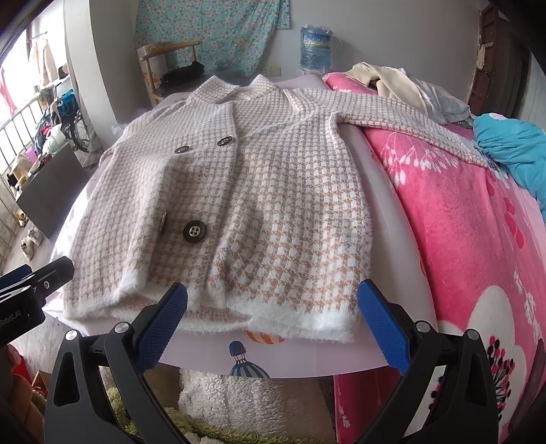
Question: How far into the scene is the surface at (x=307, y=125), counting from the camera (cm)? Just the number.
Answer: 35.3

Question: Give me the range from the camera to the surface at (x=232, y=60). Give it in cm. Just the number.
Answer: 137.0

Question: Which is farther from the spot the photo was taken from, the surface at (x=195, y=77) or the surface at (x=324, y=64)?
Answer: surface at (x=324, y=64)

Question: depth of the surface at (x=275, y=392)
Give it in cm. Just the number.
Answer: 15.4

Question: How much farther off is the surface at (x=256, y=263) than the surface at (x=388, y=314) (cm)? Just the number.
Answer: 13.6

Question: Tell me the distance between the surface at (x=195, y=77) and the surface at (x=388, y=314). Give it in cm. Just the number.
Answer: 153.3

